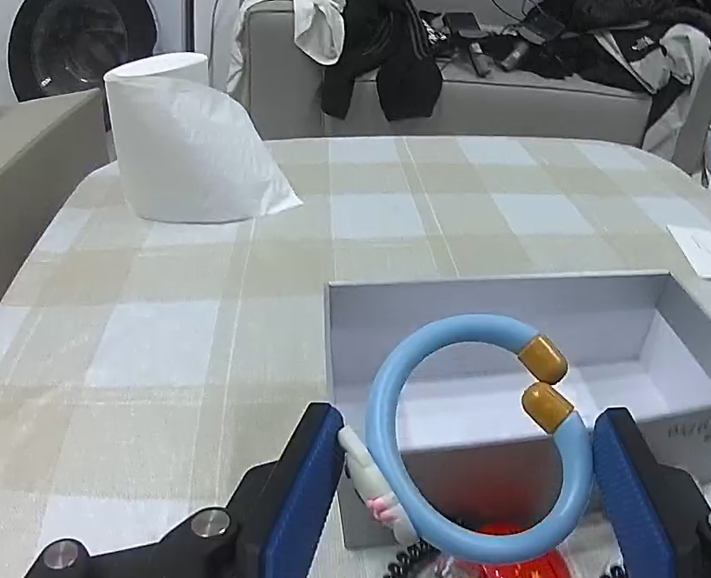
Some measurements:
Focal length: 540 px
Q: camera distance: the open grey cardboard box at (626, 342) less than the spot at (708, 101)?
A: yes
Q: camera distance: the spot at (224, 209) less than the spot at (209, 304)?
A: no
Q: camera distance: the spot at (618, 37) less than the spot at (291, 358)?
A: no
